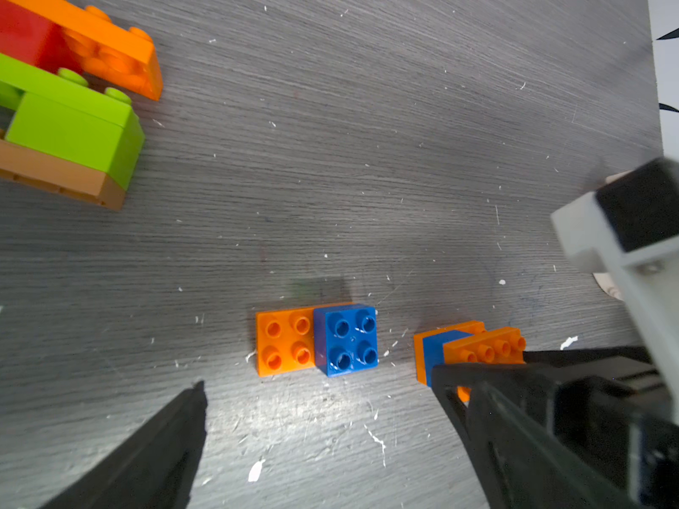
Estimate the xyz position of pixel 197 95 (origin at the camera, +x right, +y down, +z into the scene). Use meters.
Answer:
(-0.080, -0.084, 0.154)

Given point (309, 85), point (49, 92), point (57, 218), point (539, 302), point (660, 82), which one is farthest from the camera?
point (660, 82)

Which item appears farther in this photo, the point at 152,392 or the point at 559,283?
the point at 559,283

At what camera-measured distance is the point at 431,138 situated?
23.1cm

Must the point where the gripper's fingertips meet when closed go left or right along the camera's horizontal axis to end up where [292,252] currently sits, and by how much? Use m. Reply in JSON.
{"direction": "left", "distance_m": 0.026}

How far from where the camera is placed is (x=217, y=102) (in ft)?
0.522

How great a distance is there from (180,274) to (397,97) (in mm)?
191

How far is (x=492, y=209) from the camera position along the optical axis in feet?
0.848

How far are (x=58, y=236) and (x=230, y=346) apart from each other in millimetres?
93

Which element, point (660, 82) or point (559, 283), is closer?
point (559, 283)

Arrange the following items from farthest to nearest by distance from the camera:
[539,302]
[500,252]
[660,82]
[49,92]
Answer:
[660,82] → [539,302] → [500,252] → [49,92]

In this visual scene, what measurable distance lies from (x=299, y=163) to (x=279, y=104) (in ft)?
0.121

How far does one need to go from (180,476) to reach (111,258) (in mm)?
99

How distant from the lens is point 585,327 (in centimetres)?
31.3

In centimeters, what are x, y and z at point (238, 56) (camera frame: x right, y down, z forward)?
(-6.1, -11.2, 16.6)

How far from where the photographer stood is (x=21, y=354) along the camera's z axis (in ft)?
0.389

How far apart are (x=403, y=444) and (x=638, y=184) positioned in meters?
0.188

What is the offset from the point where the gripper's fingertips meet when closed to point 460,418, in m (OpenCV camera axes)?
(0.066, 0.032, 0.056)

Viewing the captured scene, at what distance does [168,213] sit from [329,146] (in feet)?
0.345

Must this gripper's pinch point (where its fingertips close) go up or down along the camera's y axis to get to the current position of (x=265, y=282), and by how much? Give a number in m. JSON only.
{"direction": "up", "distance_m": 0.033}

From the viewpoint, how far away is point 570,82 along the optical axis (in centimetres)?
33.5

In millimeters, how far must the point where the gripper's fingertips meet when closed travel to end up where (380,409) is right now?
115

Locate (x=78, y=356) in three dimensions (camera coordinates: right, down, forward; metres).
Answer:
(-0.119, 0.043, 0.127)

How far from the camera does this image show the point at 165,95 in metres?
0.147

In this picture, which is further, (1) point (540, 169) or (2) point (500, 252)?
(1) point (540, 169)

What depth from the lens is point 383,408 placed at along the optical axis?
0.647 ft

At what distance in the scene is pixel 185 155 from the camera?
0.150 meters
